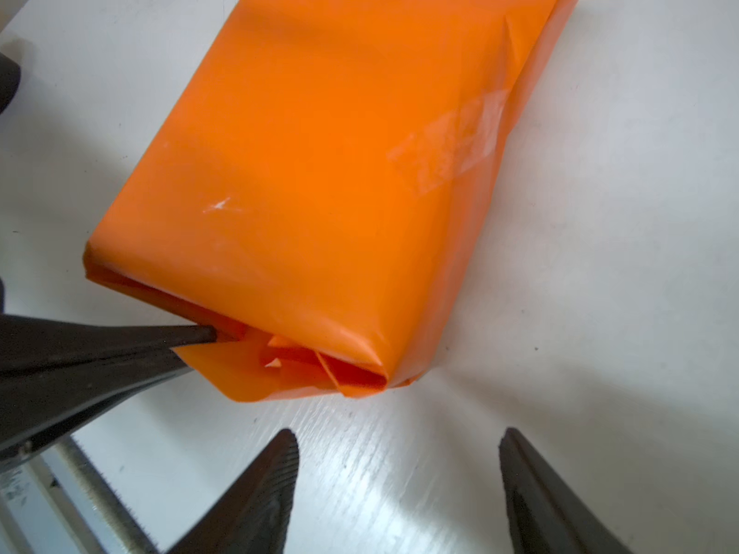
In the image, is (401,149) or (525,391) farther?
(525,391)

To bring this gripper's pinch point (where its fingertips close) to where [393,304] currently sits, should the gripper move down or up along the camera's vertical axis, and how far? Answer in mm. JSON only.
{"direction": "up", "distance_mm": 40}

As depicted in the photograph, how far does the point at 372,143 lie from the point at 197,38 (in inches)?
10.60

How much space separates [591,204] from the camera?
0.159m

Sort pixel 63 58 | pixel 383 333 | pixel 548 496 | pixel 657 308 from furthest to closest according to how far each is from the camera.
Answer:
pixel 63 58 > pixel 657 308 > pixel 383 333 > pixel 548 496

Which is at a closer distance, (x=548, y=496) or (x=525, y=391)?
(x=548, y=496)

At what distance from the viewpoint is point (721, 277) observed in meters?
0.135

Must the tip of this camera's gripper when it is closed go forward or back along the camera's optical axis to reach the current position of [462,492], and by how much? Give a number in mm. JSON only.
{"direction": "forward", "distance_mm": 47}

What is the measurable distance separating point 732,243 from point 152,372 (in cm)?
26.7

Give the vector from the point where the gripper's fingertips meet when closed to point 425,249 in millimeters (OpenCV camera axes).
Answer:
(12, -58, 17)

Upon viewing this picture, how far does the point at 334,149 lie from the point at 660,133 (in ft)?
0.597

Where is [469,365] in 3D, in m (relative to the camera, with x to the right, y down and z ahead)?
(0.052, 0.042, 0.156)

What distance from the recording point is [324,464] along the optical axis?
6.43 inches

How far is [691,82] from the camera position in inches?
6.37

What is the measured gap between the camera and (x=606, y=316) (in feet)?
0.472

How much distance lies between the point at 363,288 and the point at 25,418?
10.7 cm

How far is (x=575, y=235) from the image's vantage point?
0.157m

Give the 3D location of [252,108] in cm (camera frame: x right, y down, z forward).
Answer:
(-5.3, -7.2, 14.6)

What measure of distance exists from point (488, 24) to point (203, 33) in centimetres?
27.7

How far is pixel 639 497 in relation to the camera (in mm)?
124

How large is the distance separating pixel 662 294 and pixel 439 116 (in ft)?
0.442

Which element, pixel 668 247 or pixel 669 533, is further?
pixel 668 247

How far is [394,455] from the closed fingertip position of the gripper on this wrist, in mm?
69

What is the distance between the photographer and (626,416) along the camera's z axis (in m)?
0.132

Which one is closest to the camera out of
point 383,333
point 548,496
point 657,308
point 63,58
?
point 548,496

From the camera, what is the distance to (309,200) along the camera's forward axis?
0.126 metres

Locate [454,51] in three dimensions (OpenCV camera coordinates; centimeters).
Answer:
(3.5, -8.6, 12.3)
